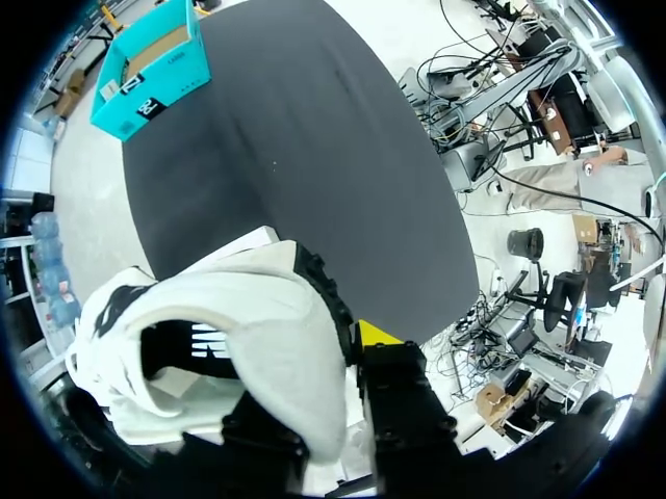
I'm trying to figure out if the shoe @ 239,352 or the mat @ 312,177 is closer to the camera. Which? The shoe.
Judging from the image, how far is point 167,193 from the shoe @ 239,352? About 46 cm.
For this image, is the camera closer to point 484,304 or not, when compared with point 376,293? No.
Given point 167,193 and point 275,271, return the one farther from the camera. Point 167,193.
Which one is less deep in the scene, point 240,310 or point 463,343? Point 240,310.
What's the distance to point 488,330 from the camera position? About 131 cm.
